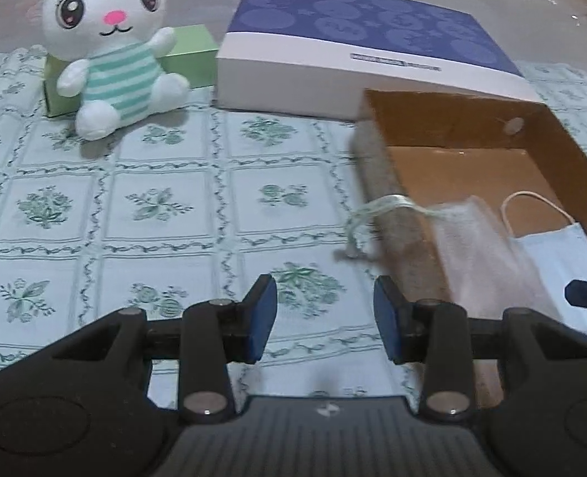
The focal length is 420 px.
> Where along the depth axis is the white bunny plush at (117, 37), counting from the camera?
11.8 inches
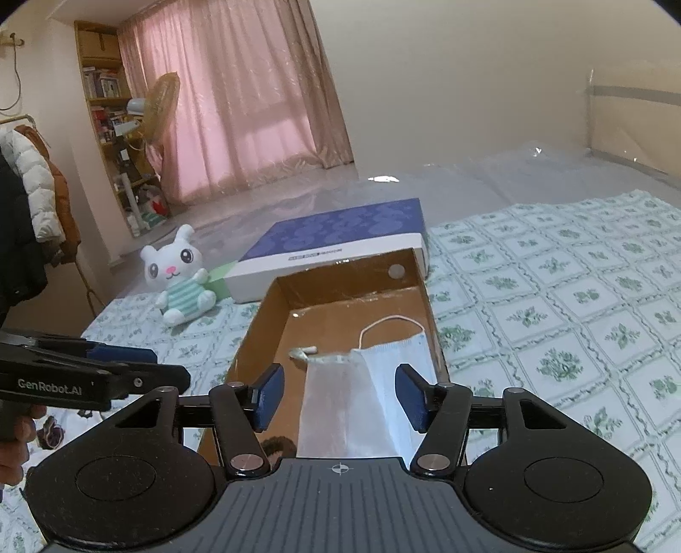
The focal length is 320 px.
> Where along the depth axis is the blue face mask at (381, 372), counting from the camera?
13.3 inches
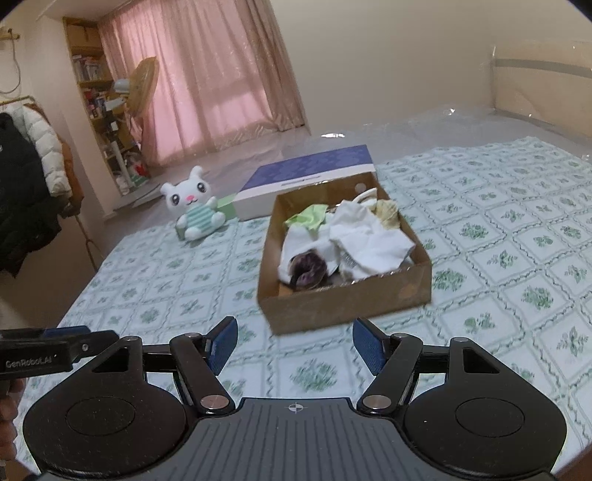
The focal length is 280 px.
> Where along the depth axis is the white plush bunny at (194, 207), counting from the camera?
25.7 inches
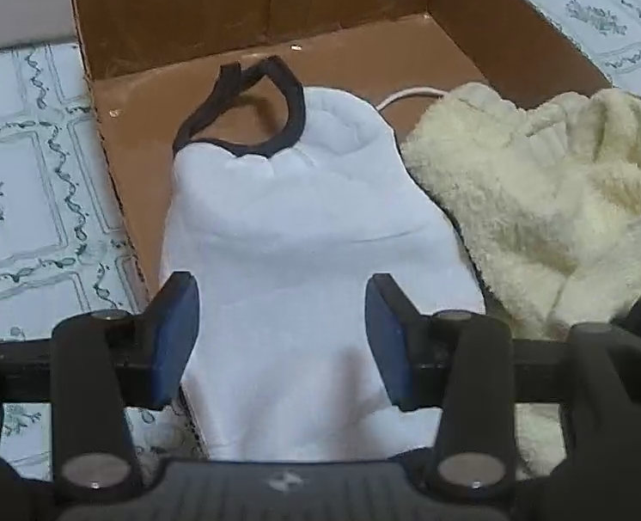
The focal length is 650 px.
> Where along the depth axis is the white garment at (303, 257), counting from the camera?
9.0 inches
